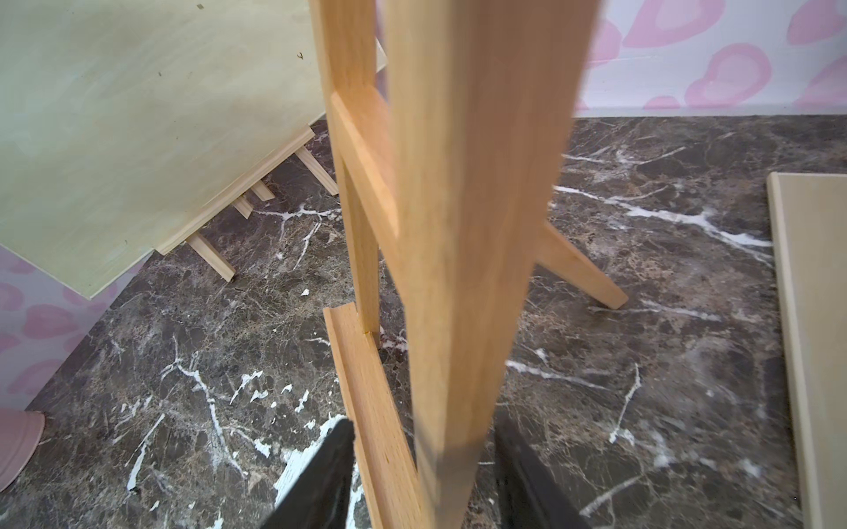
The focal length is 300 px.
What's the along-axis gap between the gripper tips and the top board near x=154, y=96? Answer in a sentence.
The top board near x=154, y=96 lies ahead of the gripper tips, along the gripper axis, by 0.280 meters.
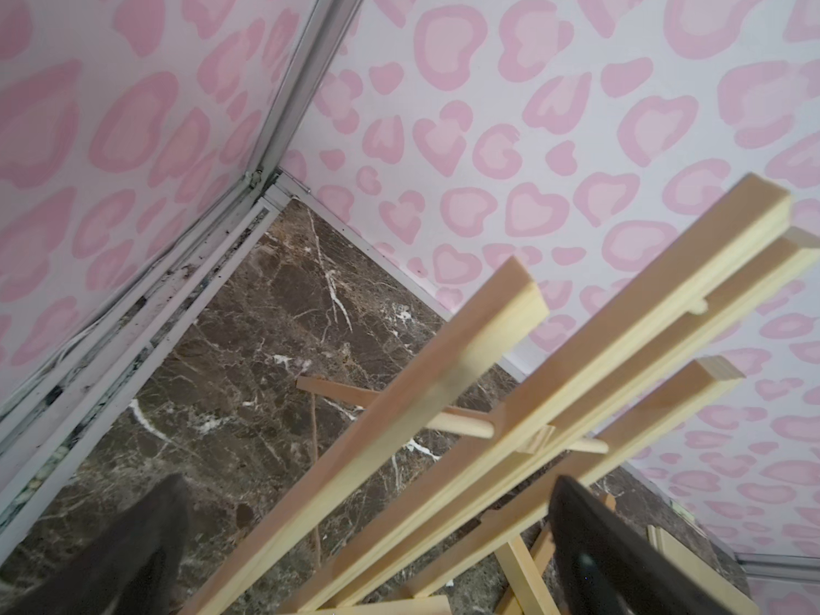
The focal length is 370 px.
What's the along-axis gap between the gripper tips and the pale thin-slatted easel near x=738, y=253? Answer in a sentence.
The pale thin-slatted easel near x=738, y=253 lies ahead of the gripper tips, along the gripper axis, by 0.031 meters.
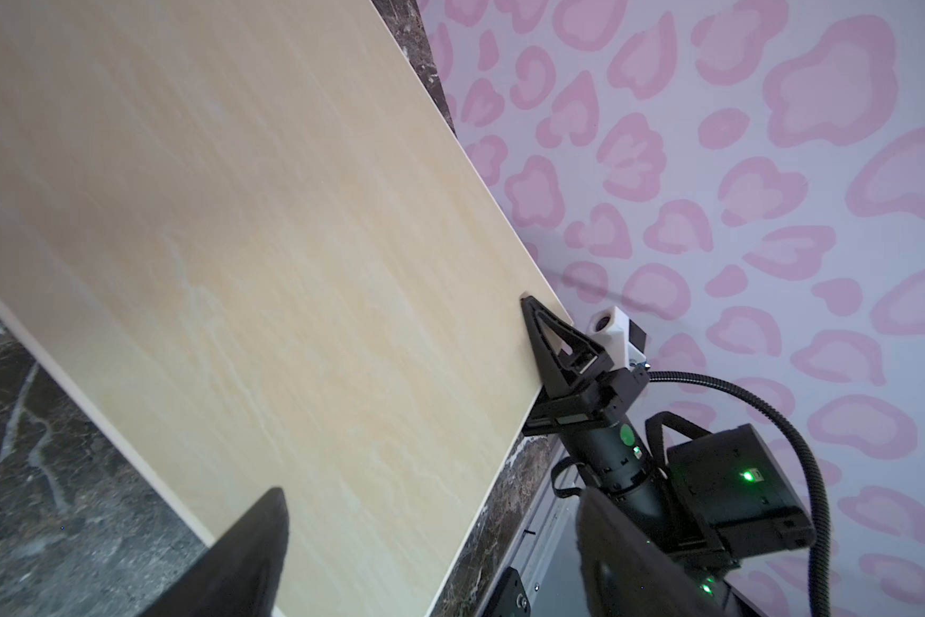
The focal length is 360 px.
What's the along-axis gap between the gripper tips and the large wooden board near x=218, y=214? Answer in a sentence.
The large wooden board near x=218, y=214 lies ahead of the gripper tips, along the gripper axis, by 0.105 meters.
